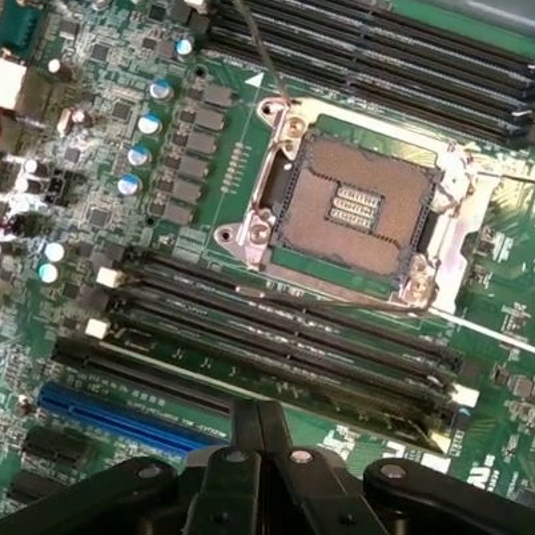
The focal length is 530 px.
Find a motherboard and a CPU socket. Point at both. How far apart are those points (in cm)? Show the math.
Motherboard: at (112, 149), depth ~ 22.3 cm
CPU socket: at (353, 204), depth ~ 22.0 cm
Gap in the image plane ~ 10.4 cm
Depth gap = 22.3 - 22.0 = 0.3 cm
Total distance = sqrt(gap in the image plane**2 + depth gap**2) = sqrt(10.4**2 + 0.3**2) = 10.4 cm
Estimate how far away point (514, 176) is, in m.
0.20
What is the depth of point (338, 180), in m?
0.22
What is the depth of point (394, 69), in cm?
21.6
